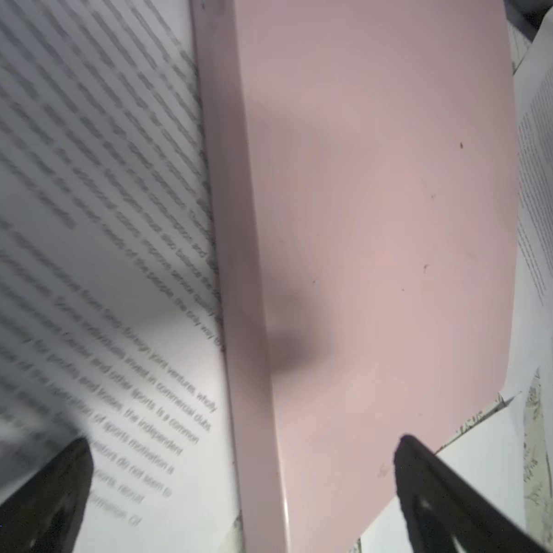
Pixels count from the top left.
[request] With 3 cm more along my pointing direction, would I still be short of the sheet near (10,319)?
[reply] Nope.
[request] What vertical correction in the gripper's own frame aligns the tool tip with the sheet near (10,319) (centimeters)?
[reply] 3.7 cm up.
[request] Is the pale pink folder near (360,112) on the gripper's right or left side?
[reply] Right.
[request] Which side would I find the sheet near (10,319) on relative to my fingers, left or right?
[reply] Left.
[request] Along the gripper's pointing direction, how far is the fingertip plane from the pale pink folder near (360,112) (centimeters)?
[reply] 7.3 cm.
